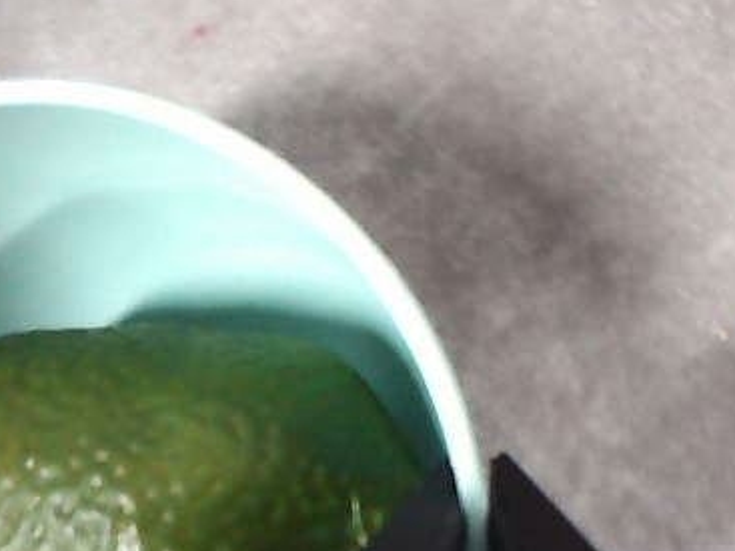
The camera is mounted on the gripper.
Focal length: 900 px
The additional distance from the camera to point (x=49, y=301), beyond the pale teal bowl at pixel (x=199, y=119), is 0.049 m.
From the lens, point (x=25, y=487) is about 0.128 m away.
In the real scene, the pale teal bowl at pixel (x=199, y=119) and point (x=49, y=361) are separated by 0.046 m, point to point.
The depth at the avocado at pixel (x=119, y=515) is 0.124 m.
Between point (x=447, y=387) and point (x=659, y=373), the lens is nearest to point (x=447, y=387).
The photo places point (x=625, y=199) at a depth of 0.153 m.
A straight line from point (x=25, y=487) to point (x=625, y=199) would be 0.102 m long.
